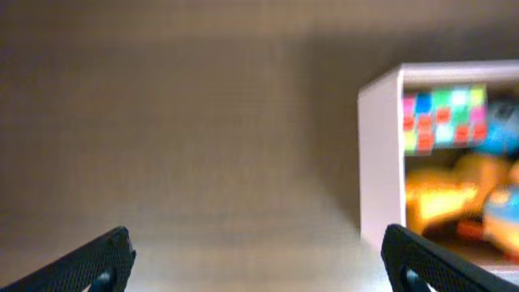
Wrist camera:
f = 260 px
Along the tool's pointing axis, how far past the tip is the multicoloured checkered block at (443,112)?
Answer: around 200mm
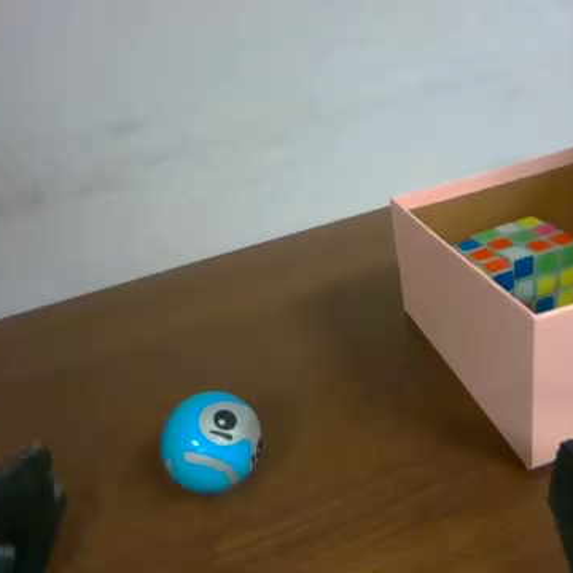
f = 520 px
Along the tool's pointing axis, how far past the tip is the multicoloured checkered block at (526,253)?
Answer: around 270mm
